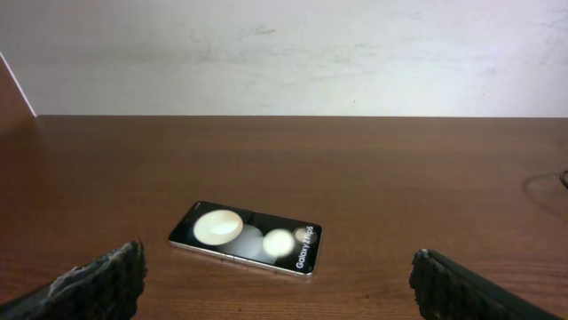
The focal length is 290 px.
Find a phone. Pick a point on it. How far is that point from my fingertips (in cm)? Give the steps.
Where the fingertips would meet: pixel (282, 262), depth ≈ 9.5 cm
Phone: pixel (263, 240), depth ≈ 31.7 cm
Forward = object depth - fingertip depth = 31.7 - 9.5 = 22.2 cm
Right of the fingertips ≈ -2.3 cm
Down from the fingertips ≈ 5.4 cm
Straight-line distance = √(forward² + right² + down²) = √(22.2² + (-2.3)² + 5.4²) = 23.0 cm
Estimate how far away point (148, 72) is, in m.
0.573
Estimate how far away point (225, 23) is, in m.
0.525
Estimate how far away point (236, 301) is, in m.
0.263
